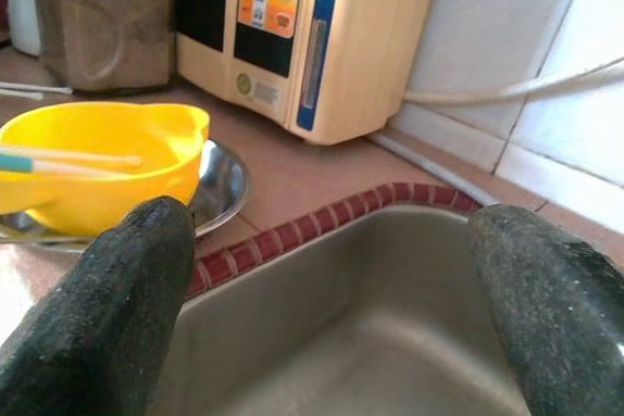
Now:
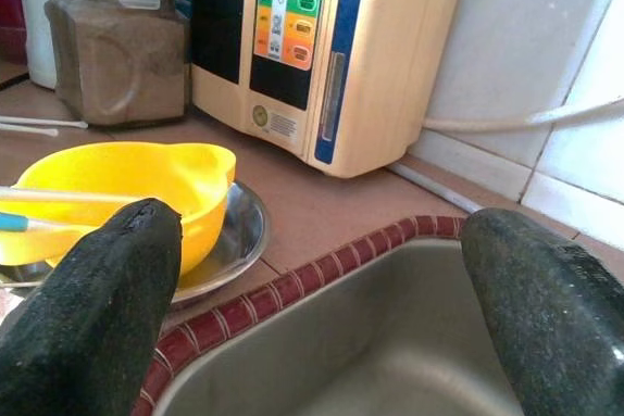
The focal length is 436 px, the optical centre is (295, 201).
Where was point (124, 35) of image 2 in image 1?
[108, 0]
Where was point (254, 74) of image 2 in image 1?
[238, 42]
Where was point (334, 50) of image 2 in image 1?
[315, 18]
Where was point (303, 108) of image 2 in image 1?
[286, 75]
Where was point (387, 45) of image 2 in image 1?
[367, 13]
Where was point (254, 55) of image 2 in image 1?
[238, 23]
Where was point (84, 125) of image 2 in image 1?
[68, 91]
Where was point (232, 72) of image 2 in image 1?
[216, 40]
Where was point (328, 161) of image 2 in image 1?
[309, 128]
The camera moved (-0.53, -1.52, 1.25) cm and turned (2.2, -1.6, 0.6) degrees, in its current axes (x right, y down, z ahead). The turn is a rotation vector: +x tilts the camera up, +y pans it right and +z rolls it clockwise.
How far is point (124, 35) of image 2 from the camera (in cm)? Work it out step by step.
Same point in image 1: (108, 0)
Lens distortion: small
With the camera's turn undone = (108, 0) rotated by (-2.2, 1.6, -0.6) degrees = (123, 24)
Parallax in y = 24 - 35 = -11 px
Pixels from centre = 24 - 201 = -177 px
Depth = (focal length * move down - pixels from centre * move ahead) / parallax = (436 * (-1.52) - (-177) * 1.25) / (-11) = (-662.72 - (-221.25)) / (-11) = -441.47 / (-11) = 40.1 cm
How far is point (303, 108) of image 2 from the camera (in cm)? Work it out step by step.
Same point in image 1: (286, 75)
Lens distortion: small
With the camera's turn undone = (286, 75) rotated by (-2.2, 1.6, -0.6) degrees = (297, 93)
Parallax in y = 93 - 108 = -15 px
Pixels from centre = 93 - 201 = -108 px
Depth = (focal length * move down - pixels from centre * move ahead) / parallax = (436 * (-1.52) - (-108) * 1.25) / (-15) = (-662.72 - (-135)) / (-15) = -527.72 / (-15) = 35.2 cm
